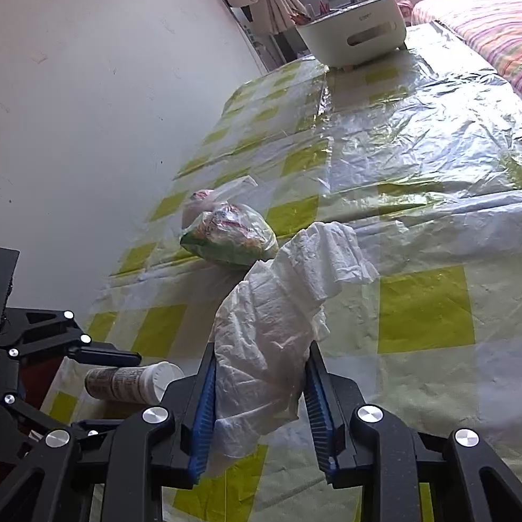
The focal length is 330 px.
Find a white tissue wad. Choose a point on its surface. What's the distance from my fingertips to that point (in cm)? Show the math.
Where the fingertips would meet: pixel (260, 364), depth ~ 12.9 cm
White tissue wad: pixel (269, 320), depth ~ 10.5 cm
Ahead = object depth - fingertip depth = 10.5 - 12.9 = -2.4 cm
Right of the fingertips ~ 0.3 cm
Down from the fingertips ~ -2.2 cm
Straight-line distance = sqrt(ahead**2 + right**2 + down**2) = sqrt((-2.4)**2 + 0.3**2 + (-2.2)**2) = 3.3 cm
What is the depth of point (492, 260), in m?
0.159
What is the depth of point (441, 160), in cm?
23.7
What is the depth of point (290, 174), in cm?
34.6
